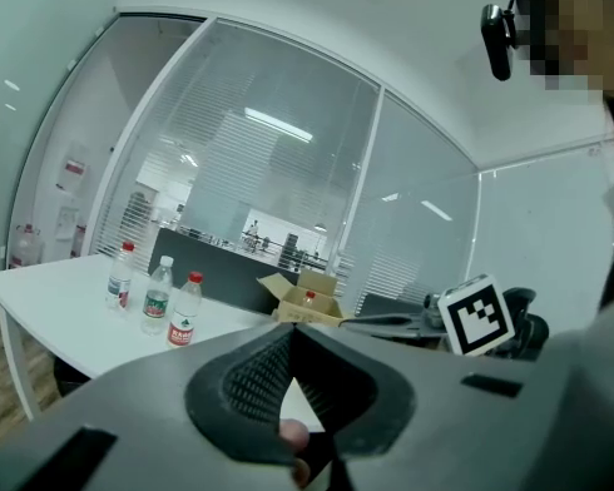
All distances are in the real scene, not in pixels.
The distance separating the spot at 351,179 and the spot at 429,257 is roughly 31.3 inches.
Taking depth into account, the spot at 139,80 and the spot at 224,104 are 84.9 inches apart.
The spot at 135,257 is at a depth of 28.0 inches.
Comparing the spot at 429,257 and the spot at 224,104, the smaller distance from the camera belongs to the spot at 224,104.
